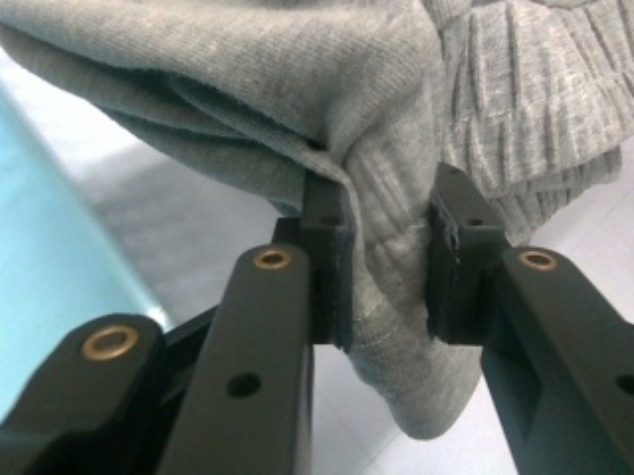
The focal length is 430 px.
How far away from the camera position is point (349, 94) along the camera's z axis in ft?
0.282

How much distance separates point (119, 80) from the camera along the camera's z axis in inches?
3.83

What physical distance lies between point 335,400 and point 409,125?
160 millimetres

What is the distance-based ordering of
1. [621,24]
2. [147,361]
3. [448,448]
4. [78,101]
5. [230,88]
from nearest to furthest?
[147,361]
[230,88]
[621,24]
[448,448]
[78,101]

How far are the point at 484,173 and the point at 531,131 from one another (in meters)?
0.016

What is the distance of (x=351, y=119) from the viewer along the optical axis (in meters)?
0.088

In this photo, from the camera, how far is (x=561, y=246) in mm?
259

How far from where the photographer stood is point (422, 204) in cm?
9.5

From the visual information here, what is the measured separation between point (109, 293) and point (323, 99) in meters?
0.169

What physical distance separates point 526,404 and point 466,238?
0.030 metres

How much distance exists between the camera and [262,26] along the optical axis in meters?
0.084

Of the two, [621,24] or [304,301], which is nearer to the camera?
[304,301]

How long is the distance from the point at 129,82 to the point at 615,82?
128mm

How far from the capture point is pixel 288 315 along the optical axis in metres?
0.063

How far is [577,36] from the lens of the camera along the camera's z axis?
0.383 ft

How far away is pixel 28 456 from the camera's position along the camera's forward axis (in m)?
0.042

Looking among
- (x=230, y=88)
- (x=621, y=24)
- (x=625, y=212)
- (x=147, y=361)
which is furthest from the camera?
(x=625, y=212)

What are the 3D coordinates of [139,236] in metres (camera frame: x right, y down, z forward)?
(-0.090, -0.001, 0.226)

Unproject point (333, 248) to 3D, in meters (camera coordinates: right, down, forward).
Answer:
(0.003, 0.002, 0.080)

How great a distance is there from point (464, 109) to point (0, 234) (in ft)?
0.711

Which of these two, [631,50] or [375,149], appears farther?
[631,50]

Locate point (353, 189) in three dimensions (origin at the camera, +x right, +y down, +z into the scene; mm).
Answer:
(8, -11, 93)

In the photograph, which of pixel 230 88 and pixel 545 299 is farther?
pixel 230 88
